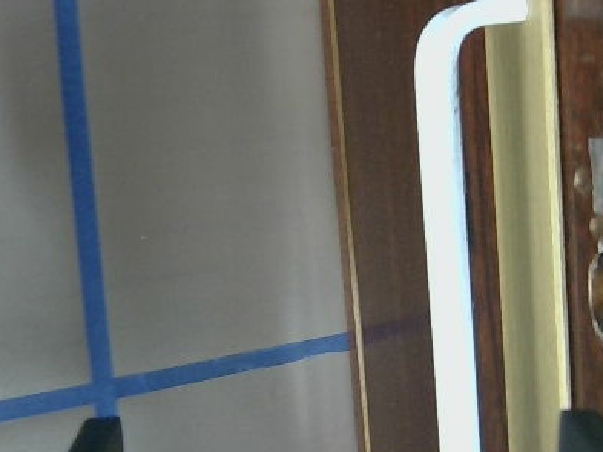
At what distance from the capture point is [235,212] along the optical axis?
347 mm

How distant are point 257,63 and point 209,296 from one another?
0.380ft

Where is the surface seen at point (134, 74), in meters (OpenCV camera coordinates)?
(-0.076, -0.069, 0.319)

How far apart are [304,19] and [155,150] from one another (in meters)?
0.098

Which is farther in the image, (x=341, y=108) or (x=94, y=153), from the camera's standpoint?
(x=341, y=108)

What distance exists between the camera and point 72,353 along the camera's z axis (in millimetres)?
329

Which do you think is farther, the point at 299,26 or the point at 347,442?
the point at 347,442

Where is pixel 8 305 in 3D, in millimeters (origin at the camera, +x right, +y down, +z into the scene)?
(-130, 35, 315)

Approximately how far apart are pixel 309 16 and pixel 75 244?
0.156 metres

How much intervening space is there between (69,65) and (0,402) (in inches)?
6.05

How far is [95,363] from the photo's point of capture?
1.093ft

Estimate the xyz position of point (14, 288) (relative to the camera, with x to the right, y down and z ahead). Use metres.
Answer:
(-0.127, 0.028, 0.315)

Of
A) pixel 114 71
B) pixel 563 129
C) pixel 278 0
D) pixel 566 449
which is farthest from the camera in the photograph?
pixel 278 0

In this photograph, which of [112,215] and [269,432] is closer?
[112,215]

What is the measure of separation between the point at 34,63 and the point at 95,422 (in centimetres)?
20.8

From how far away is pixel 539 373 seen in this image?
0.732ft

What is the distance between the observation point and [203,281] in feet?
1.136

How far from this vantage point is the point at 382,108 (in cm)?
30.8

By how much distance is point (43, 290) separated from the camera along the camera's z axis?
32.0cm

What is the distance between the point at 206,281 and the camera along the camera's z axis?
34.7 centimetres

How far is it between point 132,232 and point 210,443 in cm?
11.4

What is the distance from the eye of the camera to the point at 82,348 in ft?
1.083

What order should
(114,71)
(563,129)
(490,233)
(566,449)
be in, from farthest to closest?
(114,71) > (490,233) > (563,129) > (566,449)
